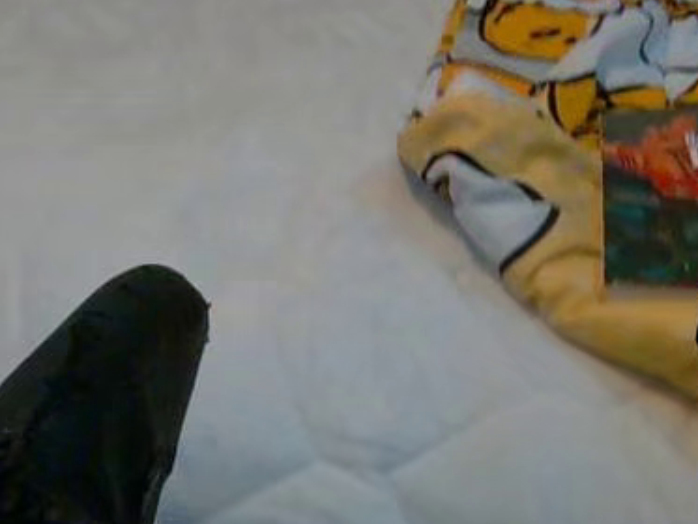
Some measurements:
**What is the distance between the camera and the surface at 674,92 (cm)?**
about 56.0 cm

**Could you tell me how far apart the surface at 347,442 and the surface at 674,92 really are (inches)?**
about 14.5 in

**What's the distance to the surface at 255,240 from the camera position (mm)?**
about 493 mm

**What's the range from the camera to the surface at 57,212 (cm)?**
about 54.6 cm

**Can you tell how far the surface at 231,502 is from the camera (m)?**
about 0.385 m

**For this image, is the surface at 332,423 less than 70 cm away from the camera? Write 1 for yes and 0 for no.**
1

